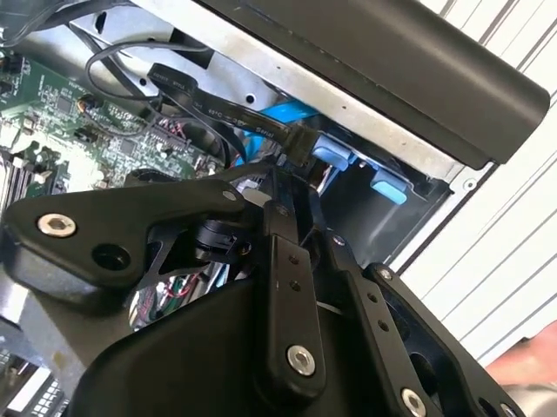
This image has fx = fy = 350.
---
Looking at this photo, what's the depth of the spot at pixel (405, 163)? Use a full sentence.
The camera is separated from the spot at pixel (405, 163) by 15.1 centimeters.
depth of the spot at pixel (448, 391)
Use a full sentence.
From the viewpoint of this photo, the spot at pixel (448, 391) is 8.6 centimeters away.
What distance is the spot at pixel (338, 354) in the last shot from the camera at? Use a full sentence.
In camera coordinates, the spot at pixel (338, 354) in the last shot has a depth of 8.0 centimeters.
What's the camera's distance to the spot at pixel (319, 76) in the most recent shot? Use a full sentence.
The spot at pixel (319, 76) in the most recent shot is at a depth of 12.6 centimeters.
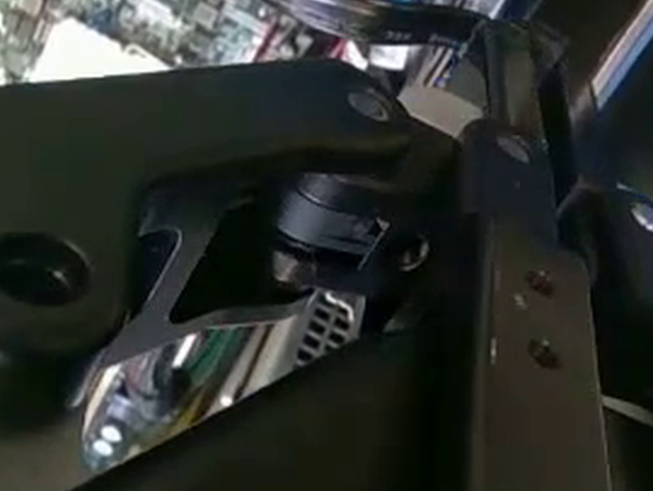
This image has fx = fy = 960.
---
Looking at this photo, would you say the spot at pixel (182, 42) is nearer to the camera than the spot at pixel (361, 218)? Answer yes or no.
No.
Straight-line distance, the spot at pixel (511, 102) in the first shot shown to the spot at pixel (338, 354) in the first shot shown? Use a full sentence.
The vector from the spot at pixel (511, 102) in the first shot shown to the spot at pixel (338, 354) in the first shot shown has a length of 11.4 centimeters.
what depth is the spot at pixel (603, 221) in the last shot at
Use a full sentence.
From where the picture was taken, the spot at pixel (603, 221) in the last shot is about 11.9 centimeters away.
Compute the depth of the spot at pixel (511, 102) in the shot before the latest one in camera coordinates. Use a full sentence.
The camera is separated from the spot at pixel (511, 102) in the shot before the latest one by 12.8 centimeters.
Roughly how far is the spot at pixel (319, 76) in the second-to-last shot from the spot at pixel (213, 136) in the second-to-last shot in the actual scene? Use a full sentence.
The segment joining the spot at pixel (319, 76) in the second-to-last shot and the spot at pixel (213, 136) in the second-to-last shot has a length of 18.5 centimeters.
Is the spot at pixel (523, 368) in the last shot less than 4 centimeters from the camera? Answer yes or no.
No.
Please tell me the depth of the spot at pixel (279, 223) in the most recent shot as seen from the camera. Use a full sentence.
The depth of the spot at pixel (279, 223) in the most recent shot is 11.0 centimeters.
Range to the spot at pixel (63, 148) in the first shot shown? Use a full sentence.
Measured from the camera, the spot at pixel (63, 148) in the first shot shown is 30.5 centimeters away.
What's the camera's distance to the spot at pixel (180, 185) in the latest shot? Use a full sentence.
The distance between the lens and the spot at pixel (180, 185) in the latest shot is 9.3 centimeters.
